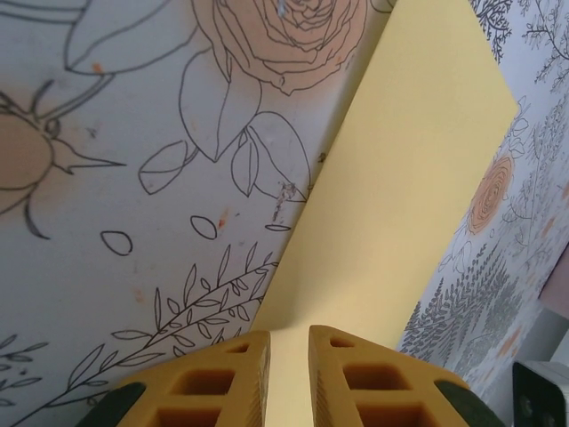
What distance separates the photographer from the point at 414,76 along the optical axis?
3.55 inches

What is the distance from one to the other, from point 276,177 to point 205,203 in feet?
0.054

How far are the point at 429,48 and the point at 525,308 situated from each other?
1.368 feet

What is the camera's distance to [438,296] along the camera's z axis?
0.571 feet

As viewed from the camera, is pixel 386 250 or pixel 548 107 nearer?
pixel 386 250

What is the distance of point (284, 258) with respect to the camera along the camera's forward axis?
0.280ft

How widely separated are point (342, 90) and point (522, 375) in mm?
193

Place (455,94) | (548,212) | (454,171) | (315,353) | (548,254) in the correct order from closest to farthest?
(315,353), (455,94), (454,171), (548,212), (548,254)

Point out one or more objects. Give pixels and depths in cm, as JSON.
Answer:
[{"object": "sheet", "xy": [400, 204], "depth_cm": 11.0}]

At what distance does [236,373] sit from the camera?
0.068 metres

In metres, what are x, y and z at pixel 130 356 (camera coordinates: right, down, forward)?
(-0.029, 0.028, 0.067)

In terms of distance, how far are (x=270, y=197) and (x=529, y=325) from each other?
55.8cm

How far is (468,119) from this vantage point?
0.120m

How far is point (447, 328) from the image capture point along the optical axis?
0.687 feet

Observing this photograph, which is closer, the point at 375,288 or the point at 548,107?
the point at 375,288

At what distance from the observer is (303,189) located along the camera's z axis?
8.0 centimetres

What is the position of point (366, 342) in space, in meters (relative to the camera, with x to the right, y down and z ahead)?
(0.020, 0.029, 0.079)

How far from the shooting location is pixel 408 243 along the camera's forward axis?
0.412ft
